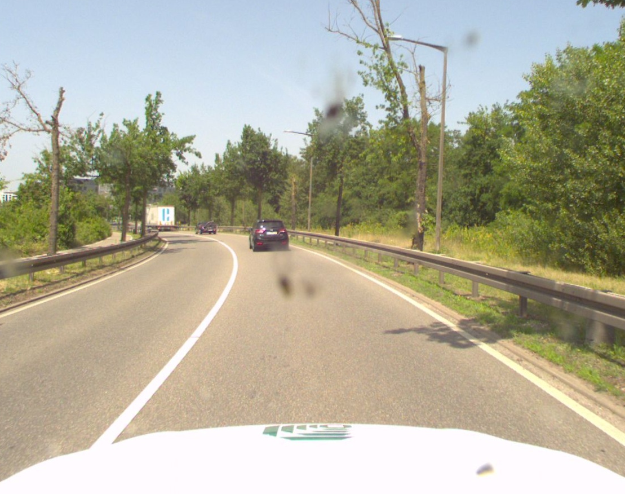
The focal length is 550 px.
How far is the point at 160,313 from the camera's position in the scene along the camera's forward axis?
31.0ft

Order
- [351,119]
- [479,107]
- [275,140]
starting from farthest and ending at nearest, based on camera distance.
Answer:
[275,140]
[479,107]
[351,119]

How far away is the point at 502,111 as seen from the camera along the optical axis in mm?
39256

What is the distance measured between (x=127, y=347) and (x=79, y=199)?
111 ft

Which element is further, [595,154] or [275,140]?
[275,140]

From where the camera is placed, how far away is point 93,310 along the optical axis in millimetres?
9949

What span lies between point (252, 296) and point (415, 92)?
25.6 feet

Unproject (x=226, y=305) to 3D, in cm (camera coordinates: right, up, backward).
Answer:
(-161, -107, -1021)

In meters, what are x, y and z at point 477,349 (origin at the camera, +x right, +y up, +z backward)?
(1.93, -1.18, -6.56)

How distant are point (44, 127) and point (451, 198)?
104 ft

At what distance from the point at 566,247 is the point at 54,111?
15.2 meters

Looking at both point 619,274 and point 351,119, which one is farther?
point 351,119

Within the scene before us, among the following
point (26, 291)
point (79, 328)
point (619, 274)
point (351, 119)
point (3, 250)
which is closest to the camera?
point (79, 328)

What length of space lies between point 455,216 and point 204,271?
27757mm

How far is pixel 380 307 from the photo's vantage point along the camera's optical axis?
9.48 m

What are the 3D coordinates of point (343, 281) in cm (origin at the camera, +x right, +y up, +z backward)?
(77, -83, -1395)

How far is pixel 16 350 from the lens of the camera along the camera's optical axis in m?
6.83

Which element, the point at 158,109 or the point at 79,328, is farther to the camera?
the point at 158,109

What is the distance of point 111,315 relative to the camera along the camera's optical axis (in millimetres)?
9445

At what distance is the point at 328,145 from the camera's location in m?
26.7

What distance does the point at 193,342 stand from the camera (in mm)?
7149

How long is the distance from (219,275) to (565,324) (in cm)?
1041

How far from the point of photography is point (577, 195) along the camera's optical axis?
1633 cm
